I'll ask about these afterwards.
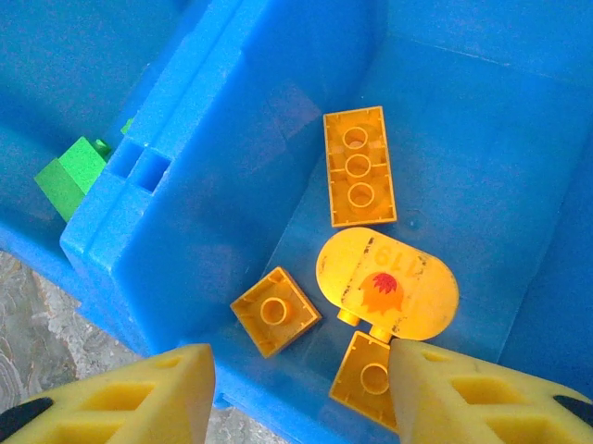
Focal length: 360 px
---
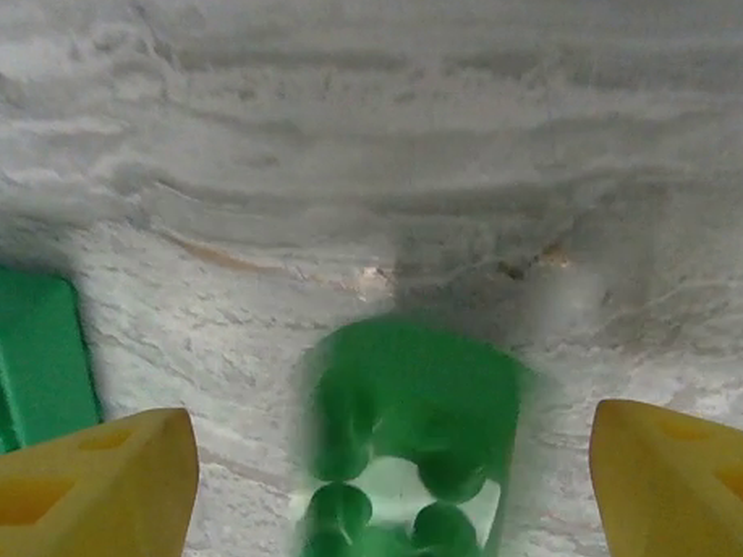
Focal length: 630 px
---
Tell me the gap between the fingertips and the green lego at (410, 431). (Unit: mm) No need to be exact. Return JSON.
{"result_mm": 3}
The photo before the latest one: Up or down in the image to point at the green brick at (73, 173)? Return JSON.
{"result": "up"}
